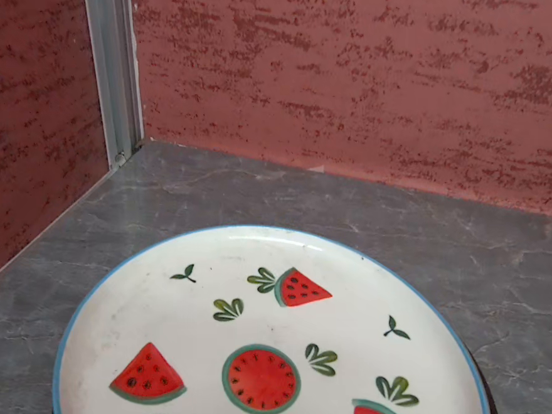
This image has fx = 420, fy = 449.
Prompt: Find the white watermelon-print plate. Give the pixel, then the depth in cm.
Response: <267, 315>, 24 centimeters

